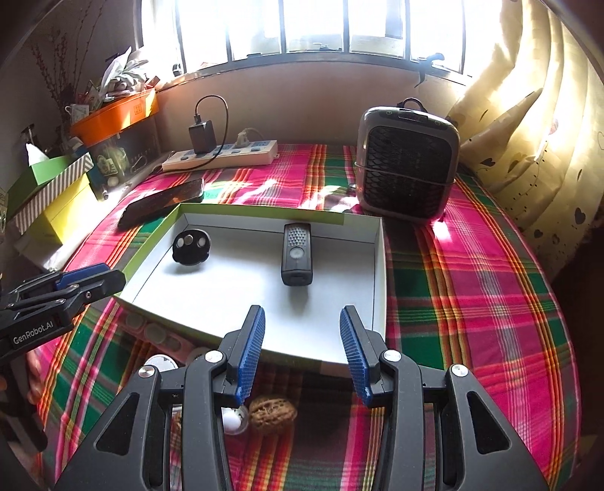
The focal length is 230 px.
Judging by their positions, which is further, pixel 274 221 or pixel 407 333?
pixel 274 221

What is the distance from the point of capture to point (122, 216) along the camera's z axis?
309 millimetres

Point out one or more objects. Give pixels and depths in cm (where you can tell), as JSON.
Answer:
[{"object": "walnut", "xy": [272, 413], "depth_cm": 11.3}, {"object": "plaid tablecloth", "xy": [472, 283], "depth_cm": 19.8}, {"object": "shallow white box", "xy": [379, 272]}, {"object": "round black disc", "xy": [190, 247], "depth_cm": 23.0}, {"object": "black rectangular gadget", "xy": [296, 254], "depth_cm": 20.6}]

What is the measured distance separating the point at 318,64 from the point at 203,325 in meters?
0.530

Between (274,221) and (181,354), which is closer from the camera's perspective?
(181,354)

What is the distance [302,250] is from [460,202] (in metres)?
0.290

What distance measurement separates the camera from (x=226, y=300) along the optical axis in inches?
7.94

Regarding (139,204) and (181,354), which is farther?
(139,204)

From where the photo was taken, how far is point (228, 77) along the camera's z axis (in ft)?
1.396

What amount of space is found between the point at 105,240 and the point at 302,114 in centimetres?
48.1

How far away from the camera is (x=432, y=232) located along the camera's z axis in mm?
255

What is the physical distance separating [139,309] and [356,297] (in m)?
0.188

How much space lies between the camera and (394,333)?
17.2cm

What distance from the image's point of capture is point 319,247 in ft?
0.791

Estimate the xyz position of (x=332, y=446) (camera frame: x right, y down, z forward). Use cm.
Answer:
(2.2, 12.9, 11.4)

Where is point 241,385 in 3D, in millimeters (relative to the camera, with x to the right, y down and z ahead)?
(-20, 46, 69)

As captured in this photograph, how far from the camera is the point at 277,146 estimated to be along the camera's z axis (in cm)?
48.0

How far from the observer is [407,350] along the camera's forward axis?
159mm
